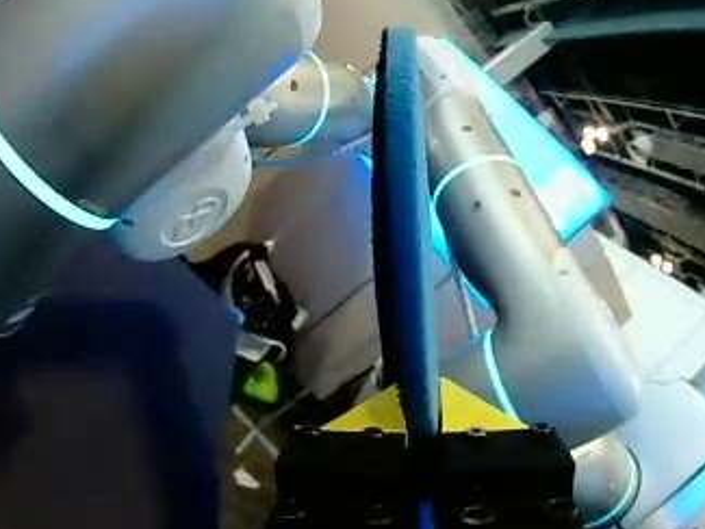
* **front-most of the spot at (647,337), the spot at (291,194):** the spot at (291,194)
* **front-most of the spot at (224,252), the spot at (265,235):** the spot at (224,252)
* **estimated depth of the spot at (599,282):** 2.4m
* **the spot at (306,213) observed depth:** 2.2m
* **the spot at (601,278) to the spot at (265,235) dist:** 1.9m
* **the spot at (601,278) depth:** 2.4m
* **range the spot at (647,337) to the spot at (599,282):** 0.6m
